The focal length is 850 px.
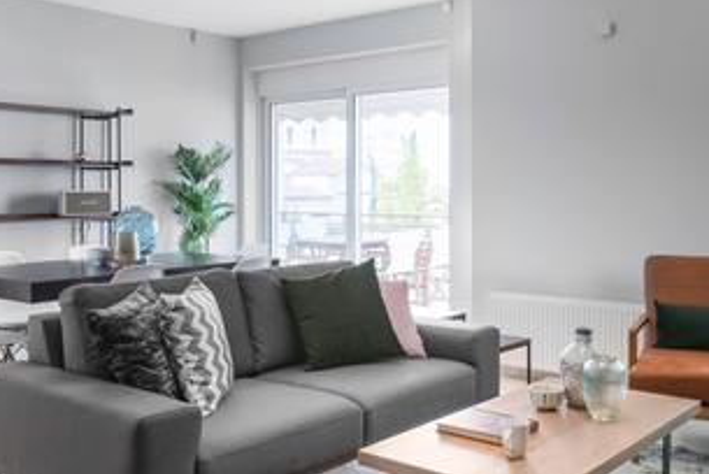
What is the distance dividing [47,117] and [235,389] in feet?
13.0

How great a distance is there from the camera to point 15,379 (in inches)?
119

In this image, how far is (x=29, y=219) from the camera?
6281 millimetres

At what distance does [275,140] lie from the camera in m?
7.92

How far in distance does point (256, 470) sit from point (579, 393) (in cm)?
117

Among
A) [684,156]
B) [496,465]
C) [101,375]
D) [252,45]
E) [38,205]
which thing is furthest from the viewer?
[252,45]

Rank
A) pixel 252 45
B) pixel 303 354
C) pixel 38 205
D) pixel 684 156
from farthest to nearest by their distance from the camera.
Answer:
pixel 252 45 > pixel 38 205 > pixel 684 156 > pixel 303 354

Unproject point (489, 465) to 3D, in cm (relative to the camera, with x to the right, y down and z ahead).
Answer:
(40, 67, 249)

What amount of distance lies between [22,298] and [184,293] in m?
1.30

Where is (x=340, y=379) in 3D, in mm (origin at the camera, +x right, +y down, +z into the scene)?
(-58, 593, 3524)

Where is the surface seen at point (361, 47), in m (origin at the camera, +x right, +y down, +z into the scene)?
(0.06, -1.58, 7.01)

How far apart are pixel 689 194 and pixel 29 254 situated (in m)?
4.70

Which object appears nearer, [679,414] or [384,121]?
[679,414]

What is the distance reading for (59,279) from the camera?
4.28m

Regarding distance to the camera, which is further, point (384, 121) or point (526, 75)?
point (384, 121)

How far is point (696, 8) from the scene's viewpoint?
483 cm

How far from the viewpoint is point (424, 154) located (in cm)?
692

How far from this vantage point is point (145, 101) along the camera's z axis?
716 cm

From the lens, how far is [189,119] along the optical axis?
751cm

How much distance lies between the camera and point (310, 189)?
25.2 ft

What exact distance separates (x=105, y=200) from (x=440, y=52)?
287 centimetres

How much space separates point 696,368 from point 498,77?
2.61 metres

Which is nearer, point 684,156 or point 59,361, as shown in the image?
point 59,361
